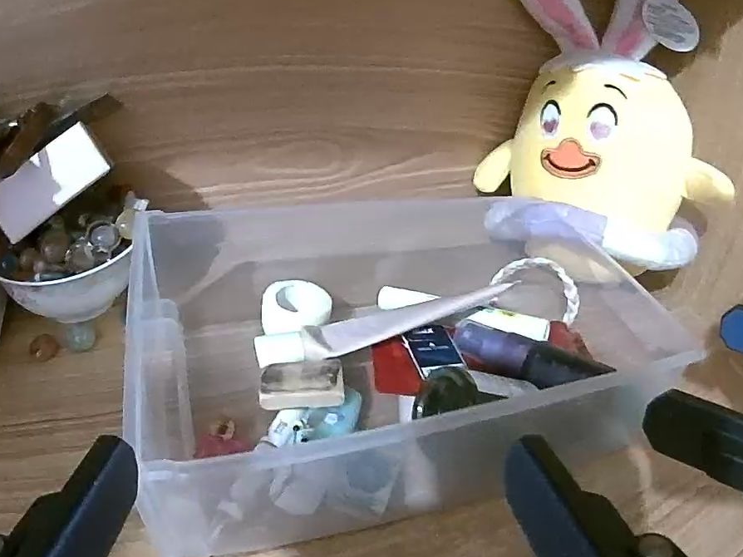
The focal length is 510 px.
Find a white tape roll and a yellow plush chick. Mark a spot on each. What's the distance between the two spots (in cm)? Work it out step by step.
White tape roll: pixel (291, 304), depth ≈ 29.4 cm
Yellow plush chick: pixel (601, 140), depth ≈ 29.8 cm
Gap across the image ≈ 23.6 cm
Depth gap = 29.8 − 29.4 = 0.4 cm
Straight-line distance = √(gap across the image² + depth gap²) = √(23.6² + 0.4²) = 23.6 cm
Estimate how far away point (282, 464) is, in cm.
14.8
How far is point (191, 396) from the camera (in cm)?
26.1
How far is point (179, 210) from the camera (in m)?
0.36
